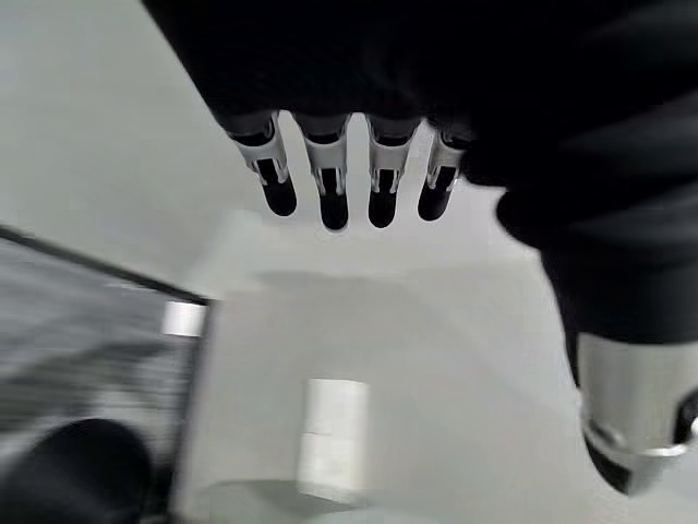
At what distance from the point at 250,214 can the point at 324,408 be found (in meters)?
0.35

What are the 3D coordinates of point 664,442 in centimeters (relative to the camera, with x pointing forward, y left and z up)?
(12.5, -11.4, -5.9)

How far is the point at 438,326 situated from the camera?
51.9 centimetres

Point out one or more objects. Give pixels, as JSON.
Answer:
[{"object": "striped grey floor", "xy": [76, 329]}]

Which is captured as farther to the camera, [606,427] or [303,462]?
[303,462]

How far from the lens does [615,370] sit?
0.386 ft

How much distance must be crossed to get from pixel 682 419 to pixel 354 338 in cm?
45.8

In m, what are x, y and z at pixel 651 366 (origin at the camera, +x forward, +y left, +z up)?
(0.111, -0.095, -0.027)

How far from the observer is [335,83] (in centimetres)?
7.8

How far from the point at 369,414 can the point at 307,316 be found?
0.633ft

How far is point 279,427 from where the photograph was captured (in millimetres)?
577

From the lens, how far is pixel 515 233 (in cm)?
10.3

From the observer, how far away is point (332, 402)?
0.55m

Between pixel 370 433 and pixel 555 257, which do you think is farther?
pixel 370 433

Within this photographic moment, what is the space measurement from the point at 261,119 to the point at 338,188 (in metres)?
0.07

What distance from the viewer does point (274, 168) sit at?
156 millimetres

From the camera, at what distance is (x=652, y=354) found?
10.8 centimetres
